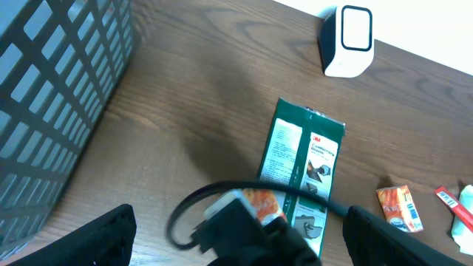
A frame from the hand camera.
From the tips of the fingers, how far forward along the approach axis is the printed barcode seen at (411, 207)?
about 235 mm
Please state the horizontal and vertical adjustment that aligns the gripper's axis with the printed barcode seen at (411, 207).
292 mm to the right, then 217 mm down
